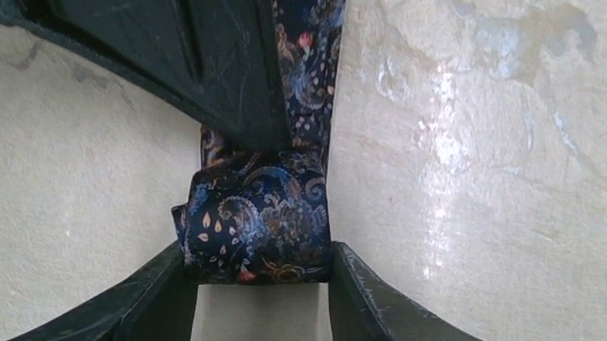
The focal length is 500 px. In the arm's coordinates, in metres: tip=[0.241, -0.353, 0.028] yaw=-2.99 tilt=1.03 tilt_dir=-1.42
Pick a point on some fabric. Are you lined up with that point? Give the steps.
Fabric: at (251, 219)
Going straight down, the gripper lands at: (262, 251)
Error right in the image ≈ -0.003 m
Error up in the image ≈ 0.009 m
Image right, in the arm's axes = (cos(yaw), sin(yaw)) = (cos(-2.99), sin(-2.99)) = (-0.989, -0.151)
Image up, in the arm's axes = (-sin(yaw), cos(yaw)) = (0.151, -0.989)
Move = error right × image right + error up × image up = -0.003 × (-0.989, -0.151) + 0.009 × (0.151, -0.989) = (0.004, -0.008) m
New position = tip + move = (0.241, -0.353) + (0.004, -0.008) = (0.245, -0.361) m
Distance to move = √(0.004² + (-0.008)²) = 0.009 m
Lined up (within 0.02 m)? 0.009 < 0.02, so yes
